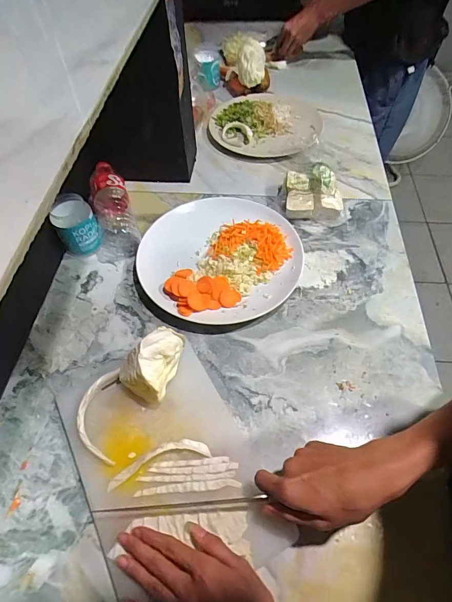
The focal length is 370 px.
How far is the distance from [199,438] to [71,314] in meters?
0.279

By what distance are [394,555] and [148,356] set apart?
0.343 meters

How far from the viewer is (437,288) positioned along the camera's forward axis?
5.140 ft

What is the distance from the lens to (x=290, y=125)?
31.68 inches

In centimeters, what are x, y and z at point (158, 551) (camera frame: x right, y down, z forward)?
(-6.9, 25.9, 37.7)

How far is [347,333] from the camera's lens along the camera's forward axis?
0.539 m

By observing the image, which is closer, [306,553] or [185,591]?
[185,591]

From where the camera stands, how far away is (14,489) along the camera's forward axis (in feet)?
1.420

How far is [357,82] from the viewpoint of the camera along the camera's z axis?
91.9cm

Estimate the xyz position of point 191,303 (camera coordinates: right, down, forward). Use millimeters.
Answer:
(-52, 3, 545)

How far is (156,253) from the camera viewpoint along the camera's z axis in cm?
64.2

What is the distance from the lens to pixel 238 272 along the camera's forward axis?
57.7 cm

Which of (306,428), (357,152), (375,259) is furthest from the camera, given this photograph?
(357,152)

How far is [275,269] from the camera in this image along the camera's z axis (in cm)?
59.0

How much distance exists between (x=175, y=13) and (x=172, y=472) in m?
0.636

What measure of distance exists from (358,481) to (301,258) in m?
0.349

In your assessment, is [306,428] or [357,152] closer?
[306,428]

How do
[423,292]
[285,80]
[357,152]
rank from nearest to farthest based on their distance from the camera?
[357,152] → [285,80] → [423,292]

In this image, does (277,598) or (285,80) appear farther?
(285,80)

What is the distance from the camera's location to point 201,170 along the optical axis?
0.743 metres

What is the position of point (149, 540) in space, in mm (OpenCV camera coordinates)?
(-81, 253, 385)

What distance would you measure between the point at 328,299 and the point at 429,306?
1190 mm

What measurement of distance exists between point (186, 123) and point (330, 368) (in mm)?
520
